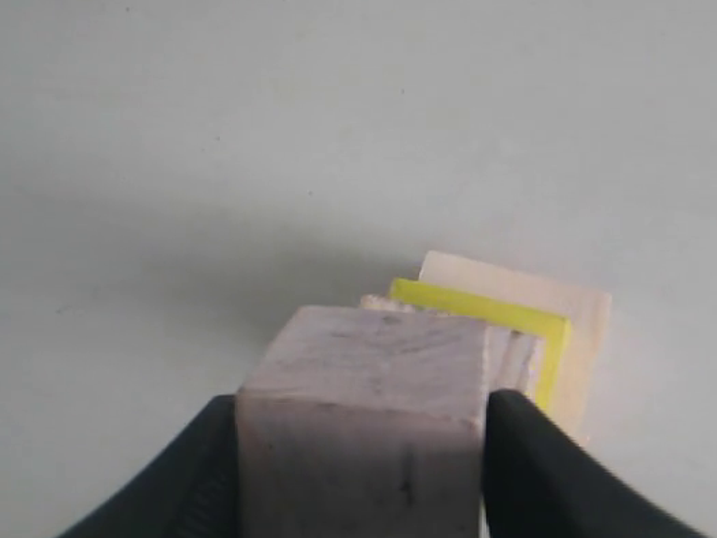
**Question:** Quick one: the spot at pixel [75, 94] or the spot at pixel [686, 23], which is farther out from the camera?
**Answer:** the spot at pixel [75, 94]

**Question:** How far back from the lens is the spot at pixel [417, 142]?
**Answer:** 38.6 cm

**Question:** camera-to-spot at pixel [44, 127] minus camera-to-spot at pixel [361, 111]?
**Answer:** 7.4 cm

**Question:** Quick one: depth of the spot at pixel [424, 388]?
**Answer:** 10.3 cm

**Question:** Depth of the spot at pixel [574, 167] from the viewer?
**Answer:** 35.7 cm

